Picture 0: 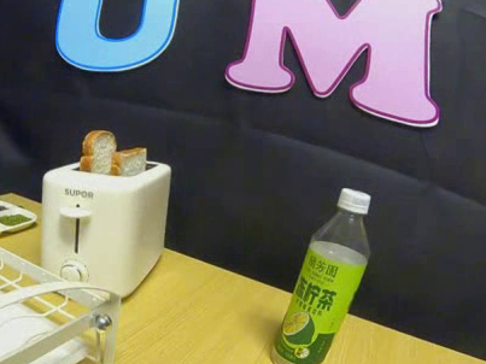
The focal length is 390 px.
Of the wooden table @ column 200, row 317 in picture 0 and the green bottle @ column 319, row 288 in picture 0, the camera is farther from the wooden table.
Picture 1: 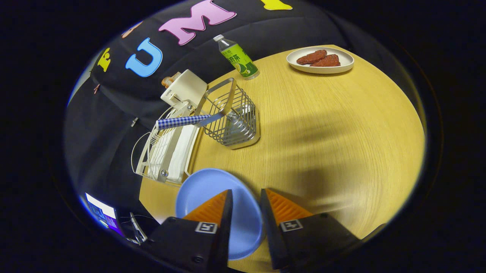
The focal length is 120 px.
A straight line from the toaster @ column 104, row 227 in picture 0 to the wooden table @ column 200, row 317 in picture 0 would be 17.4 cm long.
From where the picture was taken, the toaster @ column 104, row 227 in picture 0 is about 39.0 cm away.
